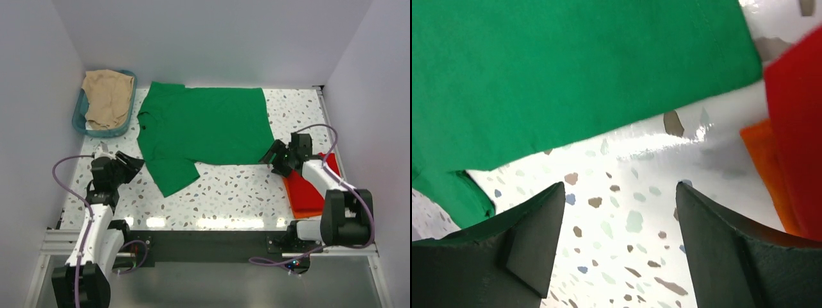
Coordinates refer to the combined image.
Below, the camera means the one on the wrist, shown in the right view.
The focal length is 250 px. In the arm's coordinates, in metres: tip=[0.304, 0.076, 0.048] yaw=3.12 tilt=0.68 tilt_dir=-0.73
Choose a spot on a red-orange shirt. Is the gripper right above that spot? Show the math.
Red-orange shirt: at (796, 141)
Where the gripper would land: (648, 162)
Error right in the picture: about 0.078 m
Error up in the picture: about 0.047 m
Picture right, in the arm's axes = (cos(yaw), sin(yaw)) = (cos(3.12), sin(3.12)) = (-1.000, 0.022)
Picture up, in the arm's axes = (-sin(yaw), cos(yaw)) = (-0.022, -1.000)
Move = error right * picture right + error up * picture up = 0.078 * (-1.000, 0.022) + 0.047 * (-0.022, -1.000) = (-0.079, -0.045) m
New position = tip + move = (0.304, 0.076) + (-0.079, -0.045) = (0.225, 0.031) m
Distance to move = sqrt((-0.079)^2 + (-0.045)^2) = 0.091 m
Lined up (within 0.02 m)? 0.091 >= 0.02, so no
